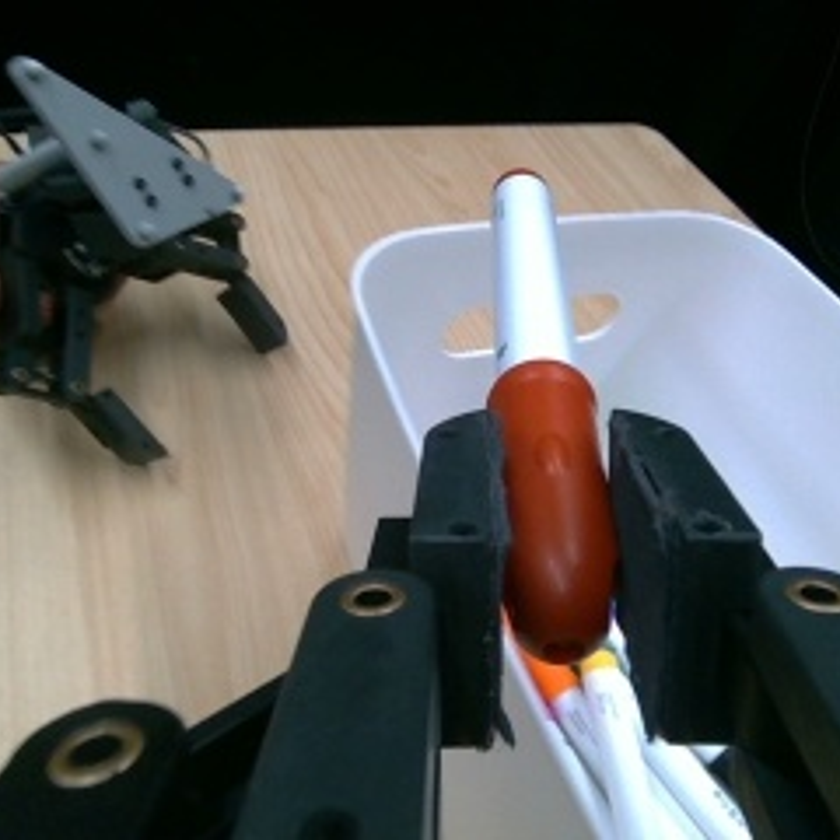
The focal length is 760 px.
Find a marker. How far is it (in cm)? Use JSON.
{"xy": [544, 400], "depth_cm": 11.6}
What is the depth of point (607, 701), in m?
0.298
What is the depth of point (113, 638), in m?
0.290
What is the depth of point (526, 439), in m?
0.110
